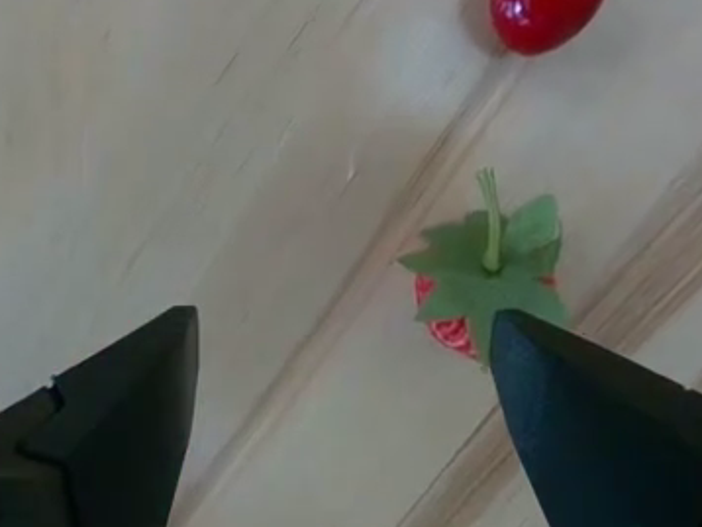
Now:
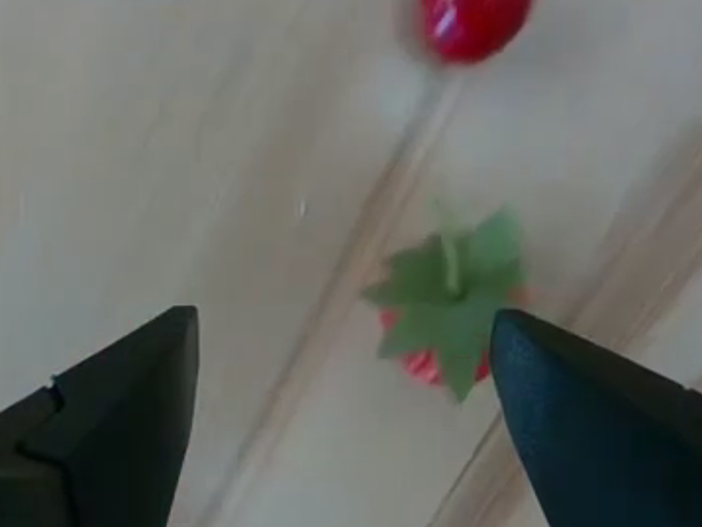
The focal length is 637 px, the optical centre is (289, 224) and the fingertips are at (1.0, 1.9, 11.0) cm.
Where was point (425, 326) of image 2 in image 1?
[460, 295]
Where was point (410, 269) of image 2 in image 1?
[450, 241]
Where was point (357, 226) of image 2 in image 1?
[396, 203]
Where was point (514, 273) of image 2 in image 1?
[552, 254]
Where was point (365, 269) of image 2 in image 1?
[398, 245]
